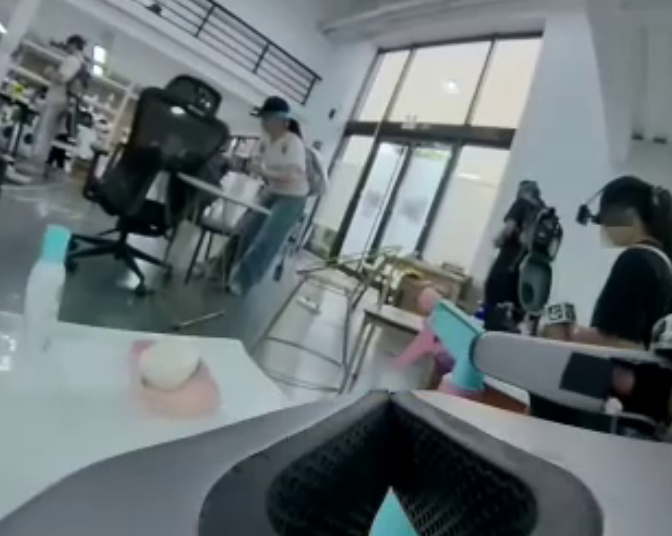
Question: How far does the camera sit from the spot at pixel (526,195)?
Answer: 2.43m.

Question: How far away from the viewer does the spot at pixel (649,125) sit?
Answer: 2.03m.

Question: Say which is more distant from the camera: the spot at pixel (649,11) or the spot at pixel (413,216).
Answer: The spot at pixel (413,216).

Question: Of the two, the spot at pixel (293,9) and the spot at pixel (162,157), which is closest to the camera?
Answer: The spot at pixel (162,157).

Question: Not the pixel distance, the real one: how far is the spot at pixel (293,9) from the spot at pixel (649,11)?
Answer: 5.91m.

